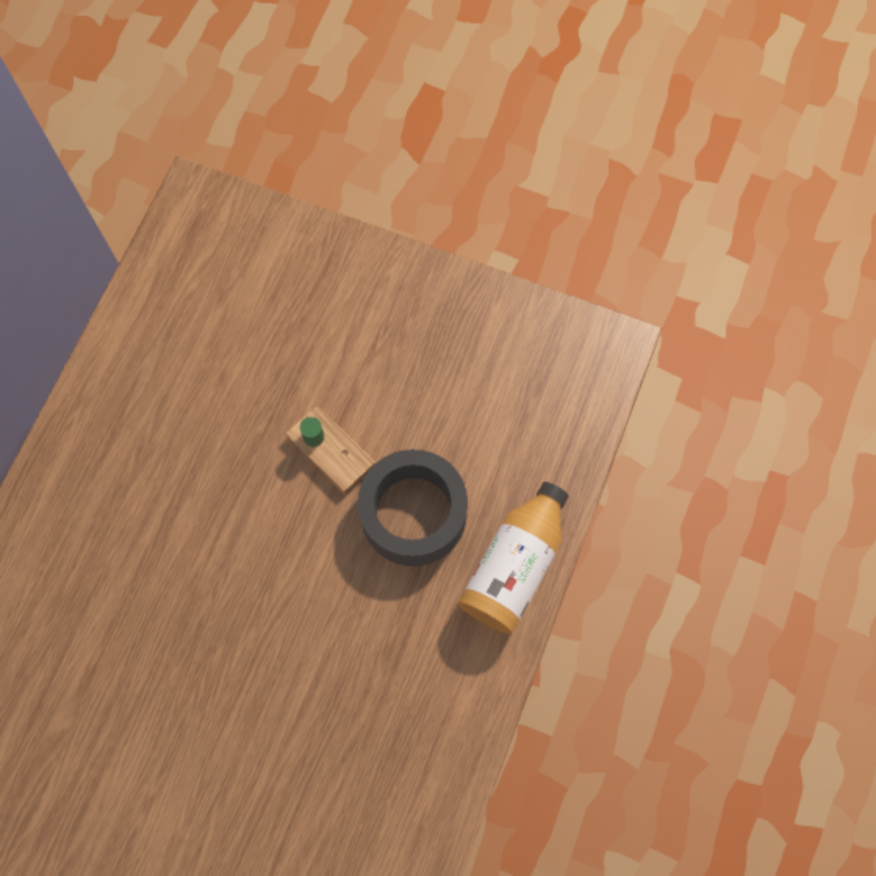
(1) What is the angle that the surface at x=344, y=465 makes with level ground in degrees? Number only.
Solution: 1
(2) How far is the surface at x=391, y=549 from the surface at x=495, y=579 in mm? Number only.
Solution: 105
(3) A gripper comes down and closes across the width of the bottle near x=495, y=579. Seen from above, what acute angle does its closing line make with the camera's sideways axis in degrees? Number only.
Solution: 30
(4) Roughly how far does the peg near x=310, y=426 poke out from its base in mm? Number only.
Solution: 32
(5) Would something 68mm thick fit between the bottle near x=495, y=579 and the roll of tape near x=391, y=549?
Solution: Nope.
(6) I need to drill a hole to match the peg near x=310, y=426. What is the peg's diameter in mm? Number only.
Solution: 22
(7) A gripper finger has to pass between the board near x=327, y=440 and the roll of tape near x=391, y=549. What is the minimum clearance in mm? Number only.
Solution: 9
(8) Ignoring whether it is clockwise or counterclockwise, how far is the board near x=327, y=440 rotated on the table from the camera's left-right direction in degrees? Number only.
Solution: 45
